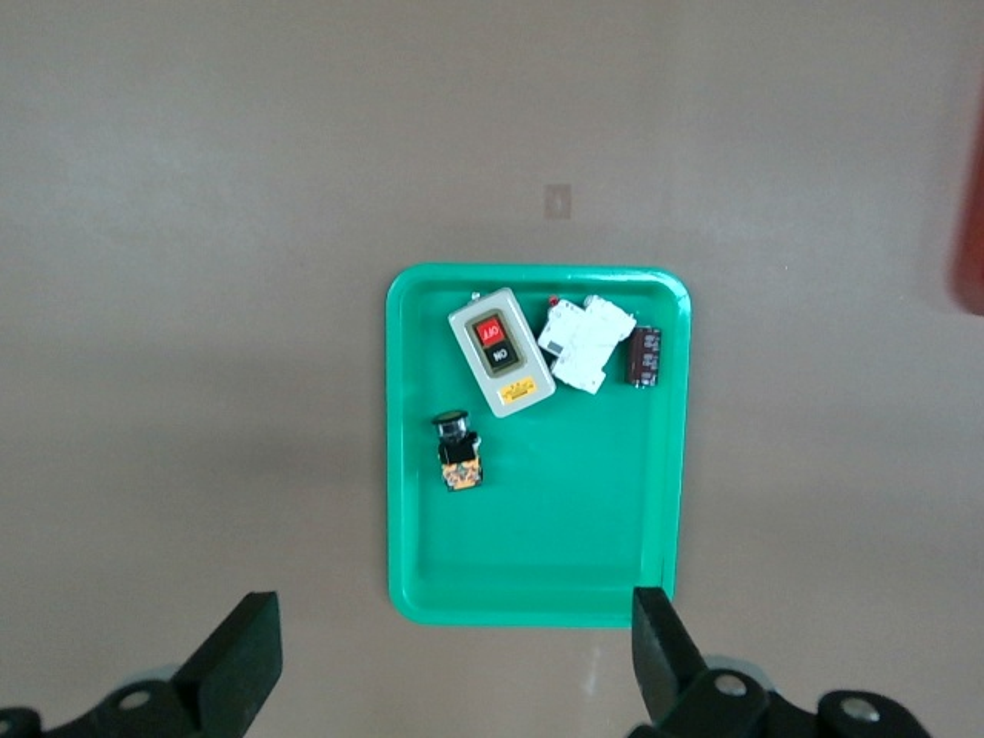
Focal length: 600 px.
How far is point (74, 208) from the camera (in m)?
0.526
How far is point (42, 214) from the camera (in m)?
0.526
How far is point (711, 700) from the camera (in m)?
0.100
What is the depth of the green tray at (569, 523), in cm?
55.1
